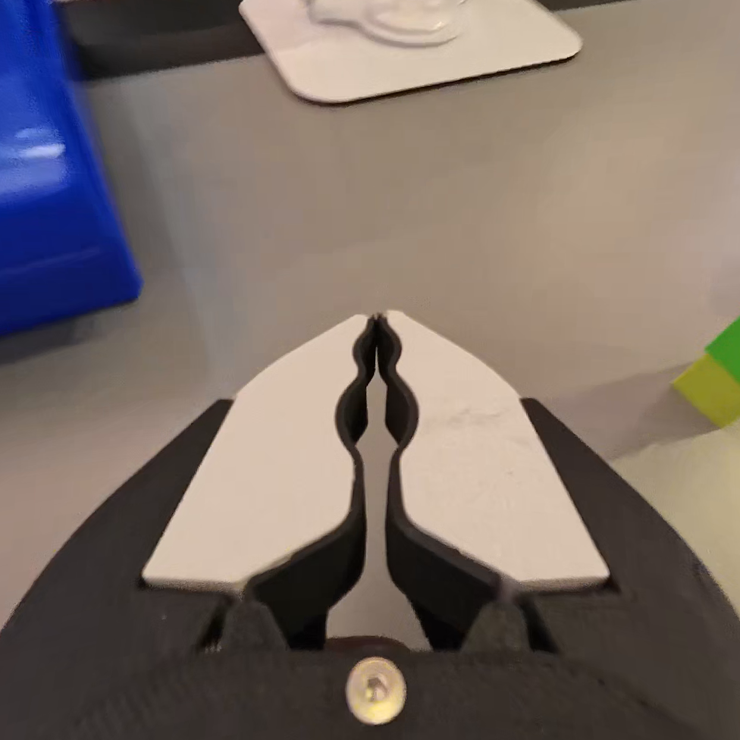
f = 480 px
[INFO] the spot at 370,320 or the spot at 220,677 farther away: spot at 370,320
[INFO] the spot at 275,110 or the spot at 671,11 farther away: spot at 671,11
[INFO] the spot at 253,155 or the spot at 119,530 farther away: spot at 253,155
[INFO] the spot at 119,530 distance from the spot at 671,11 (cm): 55
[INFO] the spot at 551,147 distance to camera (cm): 29
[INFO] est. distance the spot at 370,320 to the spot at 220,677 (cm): 9
